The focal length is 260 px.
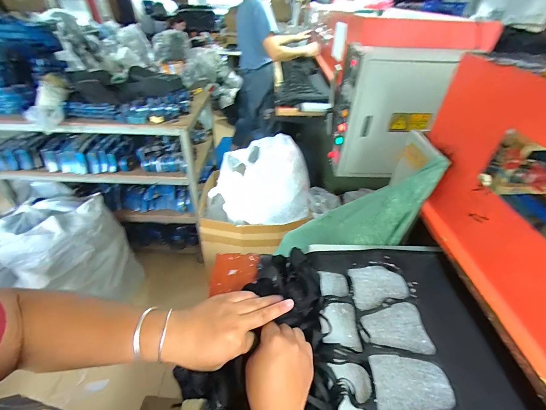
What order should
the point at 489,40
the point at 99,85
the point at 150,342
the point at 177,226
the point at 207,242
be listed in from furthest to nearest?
the point at 177,226, the point at 207,242, the point at 99,85, the point at 489,40, the point at 150,342

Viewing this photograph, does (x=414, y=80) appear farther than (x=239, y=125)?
No

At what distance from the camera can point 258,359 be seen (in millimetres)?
317

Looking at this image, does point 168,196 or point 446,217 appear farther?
point 168,196

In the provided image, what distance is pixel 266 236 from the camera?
1405 millimetres

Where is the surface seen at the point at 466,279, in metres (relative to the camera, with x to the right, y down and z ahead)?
(0.376, 0.144, 0.510)

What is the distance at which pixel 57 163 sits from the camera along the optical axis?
4.117 ft

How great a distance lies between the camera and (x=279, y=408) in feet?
0.928

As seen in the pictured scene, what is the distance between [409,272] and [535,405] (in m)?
0.255

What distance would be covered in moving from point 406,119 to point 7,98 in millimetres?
1594

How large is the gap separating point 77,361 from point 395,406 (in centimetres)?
44.5

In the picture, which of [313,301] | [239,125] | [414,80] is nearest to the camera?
[313,301]

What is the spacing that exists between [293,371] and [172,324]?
157 millimetres

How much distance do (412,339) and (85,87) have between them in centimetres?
149.6

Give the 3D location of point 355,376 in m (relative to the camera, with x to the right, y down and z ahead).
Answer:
(0.135, 0.279, 0.428)

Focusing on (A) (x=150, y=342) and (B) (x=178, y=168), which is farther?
(B) (x=178, y=168)

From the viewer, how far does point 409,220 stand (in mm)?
641

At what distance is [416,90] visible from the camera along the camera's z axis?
0.927 m

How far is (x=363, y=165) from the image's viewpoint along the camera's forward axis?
1161mm

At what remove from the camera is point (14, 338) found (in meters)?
0.303

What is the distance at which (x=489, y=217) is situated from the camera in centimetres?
49.6

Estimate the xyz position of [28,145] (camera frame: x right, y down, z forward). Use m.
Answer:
(-1.210, -0.292, 1.303)

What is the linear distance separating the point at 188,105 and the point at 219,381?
126.6 cm
